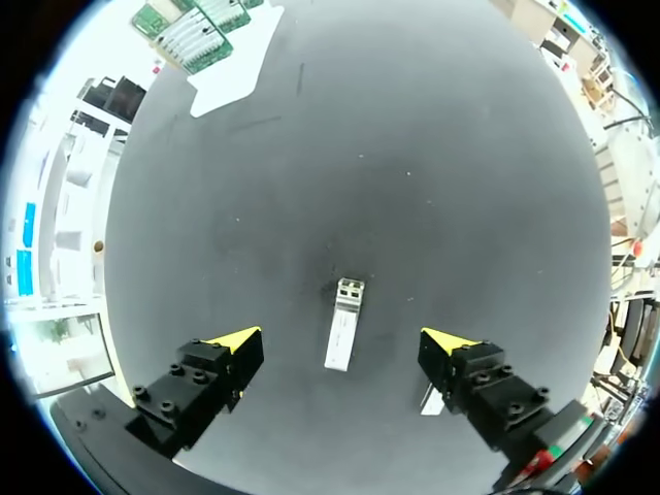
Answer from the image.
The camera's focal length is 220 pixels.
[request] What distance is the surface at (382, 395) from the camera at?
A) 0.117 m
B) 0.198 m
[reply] A
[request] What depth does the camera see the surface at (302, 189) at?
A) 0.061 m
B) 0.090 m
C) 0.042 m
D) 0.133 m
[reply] D
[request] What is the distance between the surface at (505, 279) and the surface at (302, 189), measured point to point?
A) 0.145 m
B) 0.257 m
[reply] A
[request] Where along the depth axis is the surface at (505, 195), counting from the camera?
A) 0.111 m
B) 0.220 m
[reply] A
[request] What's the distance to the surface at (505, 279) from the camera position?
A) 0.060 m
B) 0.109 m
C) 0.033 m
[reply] B
